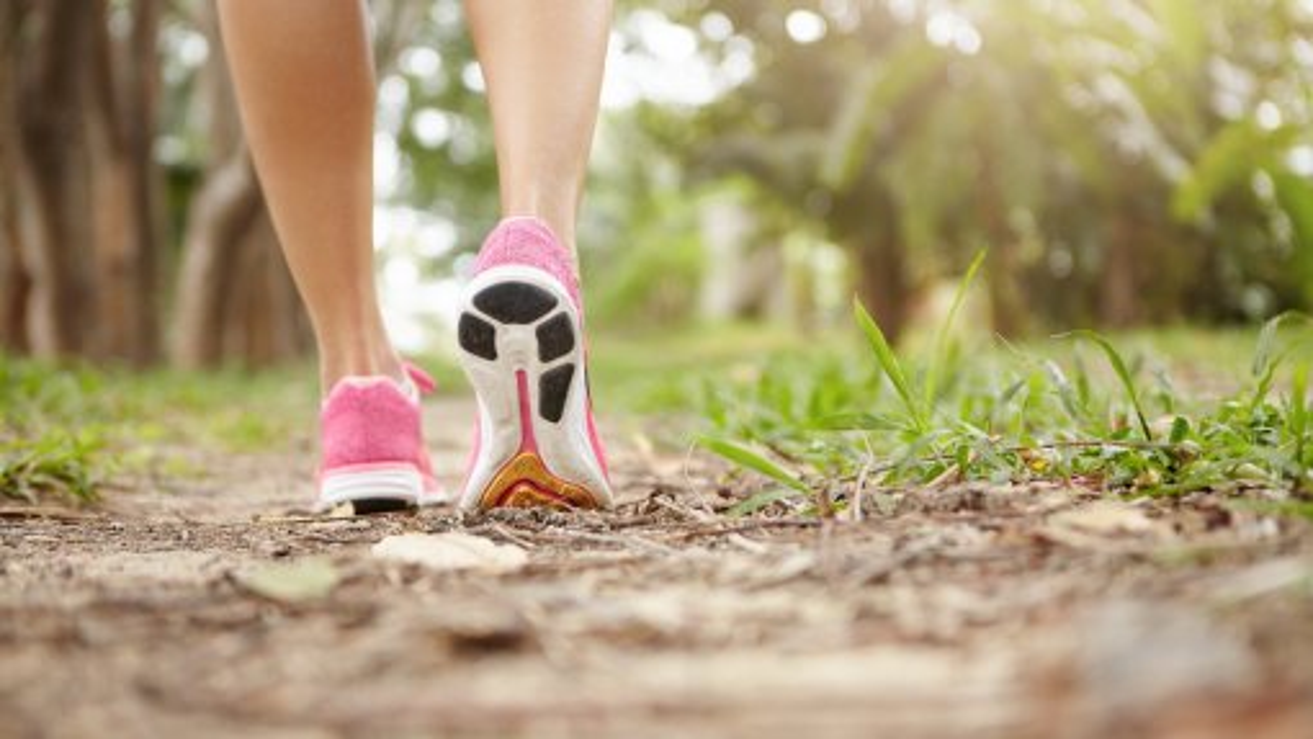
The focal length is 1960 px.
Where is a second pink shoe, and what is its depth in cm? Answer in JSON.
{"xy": [374, 444], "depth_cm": 132.3}
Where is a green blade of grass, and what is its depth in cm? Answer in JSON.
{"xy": [946, 328], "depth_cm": 127.1}
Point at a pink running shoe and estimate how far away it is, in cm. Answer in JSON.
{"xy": [529, 377], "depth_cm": 116.3}
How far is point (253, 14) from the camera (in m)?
1.265
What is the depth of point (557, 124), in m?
1.194
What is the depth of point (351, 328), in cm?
135.1
